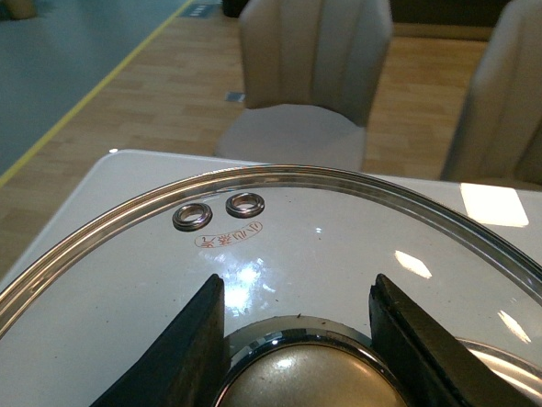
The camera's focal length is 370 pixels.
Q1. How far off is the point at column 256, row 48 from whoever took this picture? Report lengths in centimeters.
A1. 121.1 cm

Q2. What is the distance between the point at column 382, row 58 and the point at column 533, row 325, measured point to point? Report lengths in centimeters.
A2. 109.8 cm

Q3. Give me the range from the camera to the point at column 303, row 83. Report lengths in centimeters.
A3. 133.2 cm

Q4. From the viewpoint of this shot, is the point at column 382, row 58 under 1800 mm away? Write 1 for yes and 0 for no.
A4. 1

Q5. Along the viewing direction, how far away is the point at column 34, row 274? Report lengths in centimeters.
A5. 14.1 cm

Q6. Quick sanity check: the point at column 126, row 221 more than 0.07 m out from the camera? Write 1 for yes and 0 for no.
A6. 1

